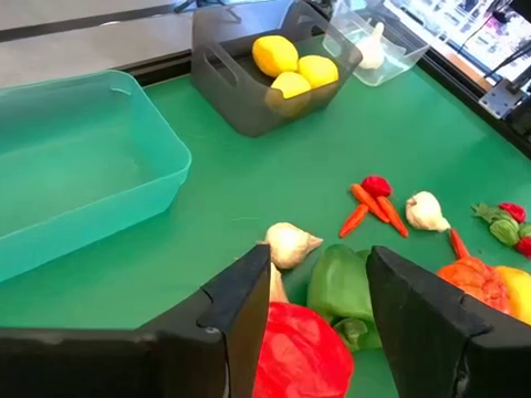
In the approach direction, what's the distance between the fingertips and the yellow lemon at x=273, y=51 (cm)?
41.6 centimetres
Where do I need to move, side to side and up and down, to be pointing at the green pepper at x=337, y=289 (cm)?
right: 3.5 centimetres and down: 10.3 centimetres
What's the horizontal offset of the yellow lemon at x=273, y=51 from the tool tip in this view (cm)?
left: 1.8 centimetres
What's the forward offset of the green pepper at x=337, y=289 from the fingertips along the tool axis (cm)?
14.2 centimetres
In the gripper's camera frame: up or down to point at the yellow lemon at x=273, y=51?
up
